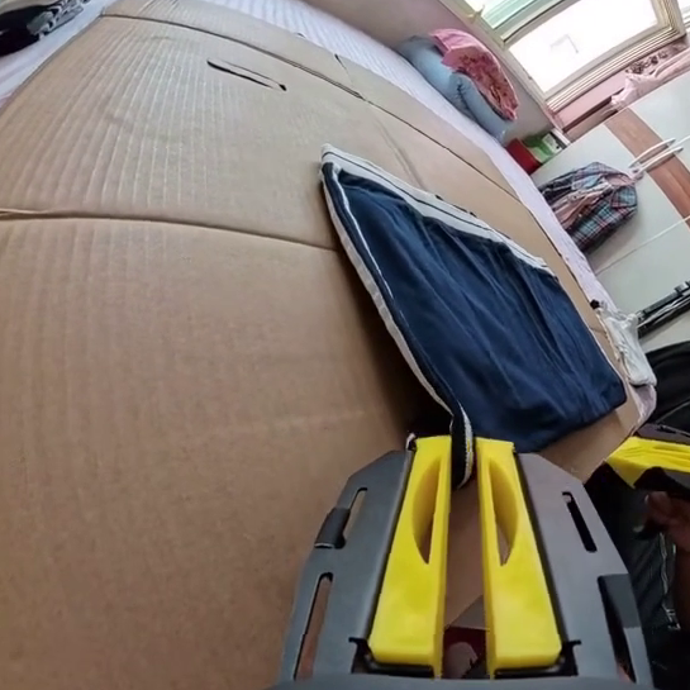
- In terms of distance from the camera, by what margin does the surface at column 598, row 260 exceed the surface at column 304, row 369? Tell me briefly.
- Just about 265.5 cm.
- Pick the farther one: the surface at column 562, row 175 or the surface at column 315, row 466. Tell me briefly.
- The more distant is the surface at column 562, row 175.
- the depth at the surface at column 472, row 155? Tell me briefly.
- I'd estimate 132.8 cm.
- How far away from the viewer does the surface at column 215, row 672 sit? Tell me briefly.
- It's about 13.5 cm away.
- At what distance from the camera does the surface at column 171, row 272 appear? Tell me briefly.
- Estimated at 27.4 cm.
